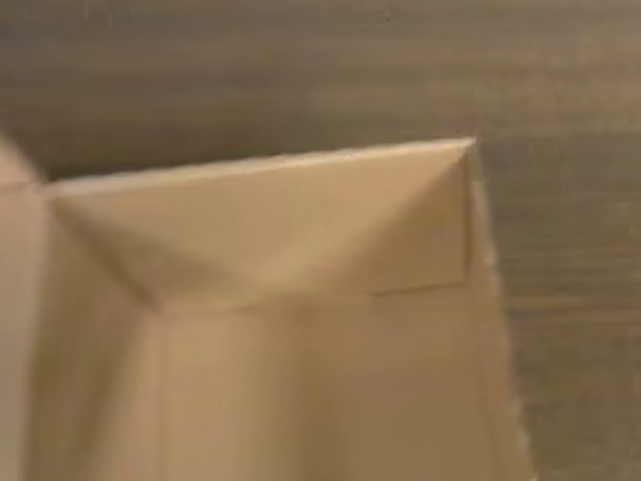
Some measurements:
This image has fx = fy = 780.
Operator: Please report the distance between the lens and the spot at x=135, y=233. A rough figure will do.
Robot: Roughly 29 cm
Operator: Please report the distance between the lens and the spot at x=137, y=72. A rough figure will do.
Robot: Roughly 41 cm
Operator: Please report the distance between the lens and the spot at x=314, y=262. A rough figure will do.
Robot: Roughly 31 cm
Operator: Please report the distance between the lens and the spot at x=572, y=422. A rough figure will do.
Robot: Roughly 30 cm
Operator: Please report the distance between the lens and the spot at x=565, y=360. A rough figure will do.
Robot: Roughly 31 cm
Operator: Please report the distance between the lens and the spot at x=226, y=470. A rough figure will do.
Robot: Roughly 31 cm
